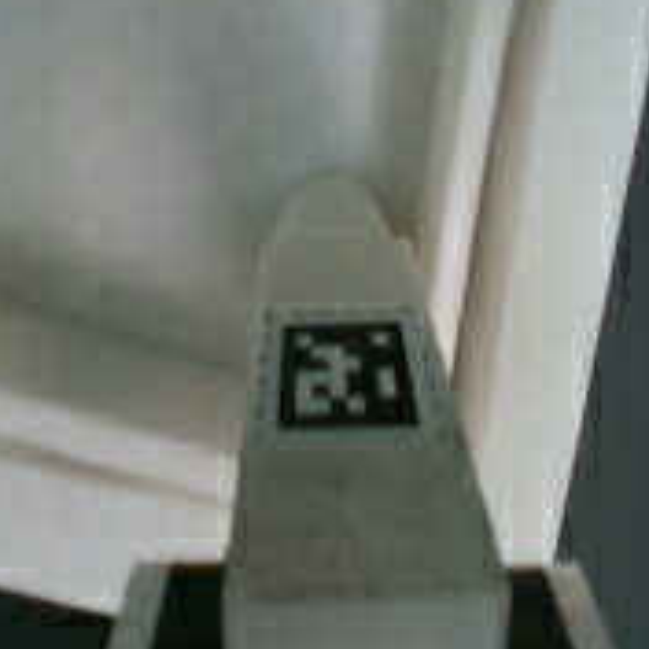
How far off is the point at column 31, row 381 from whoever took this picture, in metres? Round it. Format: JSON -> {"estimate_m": 0.14}
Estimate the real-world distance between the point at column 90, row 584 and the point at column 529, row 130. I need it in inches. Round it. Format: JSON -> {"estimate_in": 5}
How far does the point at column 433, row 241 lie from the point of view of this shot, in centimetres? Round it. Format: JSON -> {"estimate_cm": 13}
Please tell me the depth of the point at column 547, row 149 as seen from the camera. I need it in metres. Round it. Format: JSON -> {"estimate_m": 0.12}
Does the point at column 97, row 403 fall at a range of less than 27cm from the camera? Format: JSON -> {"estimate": true}
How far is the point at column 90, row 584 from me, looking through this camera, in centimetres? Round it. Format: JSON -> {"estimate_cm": 14}
